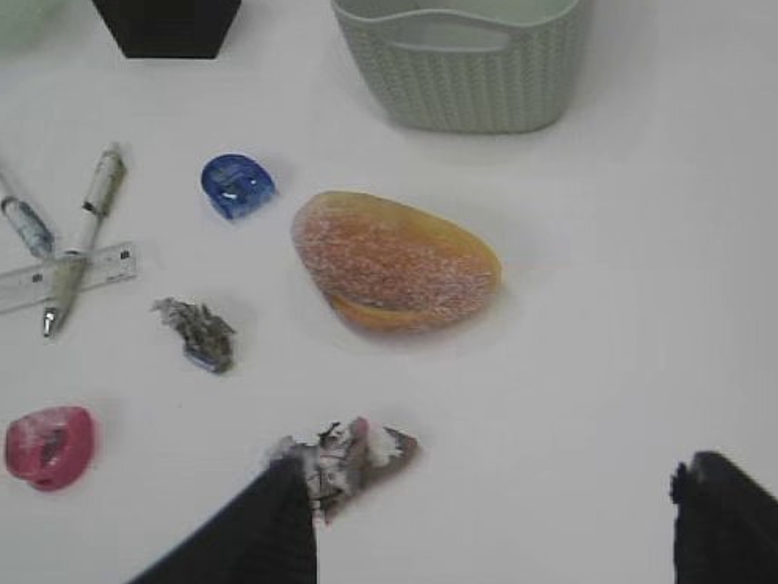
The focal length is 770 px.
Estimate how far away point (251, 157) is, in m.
0.505
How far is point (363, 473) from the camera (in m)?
0.373
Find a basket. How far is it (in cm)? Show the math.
Location: (466, 51)
Endpoints: (352, 51), (581, 51)
Size in pixels = 581 - 352 = 229 px
Real size ≈ 13.2 cm
Depth = focal length * real size / size in pixels = 770 * 13.2 / 229 = 44.4 cm
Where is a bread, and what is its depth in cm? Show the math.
Location: (396, 267)
Endpoints: (294, 236), (486, 300)
Size in pixels = sqrt((486 - 294)^2 + (300 - 236)^2) = 202 px
Real size ≈ 10.4 cm
Depth = focal length * real size / size in pixels = 770 * 10.4 / 202 = 39.6 cm
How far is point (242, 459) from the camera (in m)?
0.390
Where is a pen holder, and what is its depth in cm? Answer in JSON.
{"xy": [159, 11], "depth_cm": 53.7}
